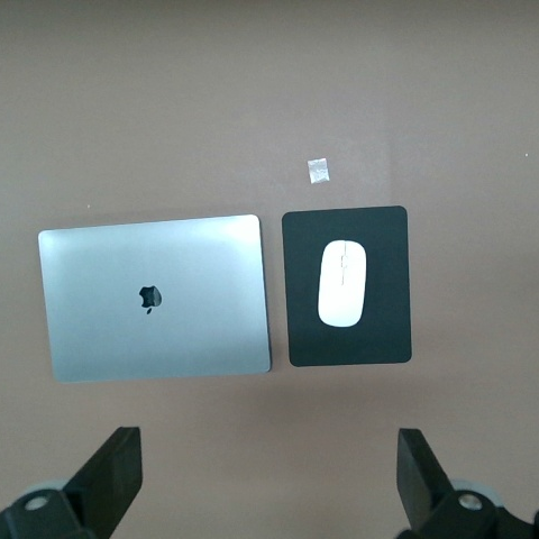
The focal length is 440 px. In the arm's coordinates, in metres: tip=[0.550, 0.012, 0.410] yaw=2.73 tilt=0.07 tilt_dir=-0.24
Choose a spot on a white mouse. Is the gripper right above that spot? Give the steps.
White mouse: at (343, 277)
Where the gripper would land: (313, 289)
Error right in the picture ≈ 0.040 m
Error up in the picture ≈ 0.016 m
Picture right, in the arm's axes = (cos(yaw), sin(yaw)) = (cos(2.73), sin(2.73)) = (-0.916, 0.400)
Picture up, in the arm's axes = (-sin(yaw), cos(yaw)) = (-0.400, -0.916)
Move = error right * picture right + error up * picture up = 0.040 * (-0.916, 0.400) + 0.016 * (-0.400, -0.916) = (-0.043, 0.001) m
New position = tip + move = (0.550, 0.012) + (-0.043, 0.001) = (0.507, 0.013) m
Distance to move = sqrt((-0.043)^2 + 0.001^2) = 0.043 m
Lined up (within 0.02 m)? 0.043 >= 0.02, so no
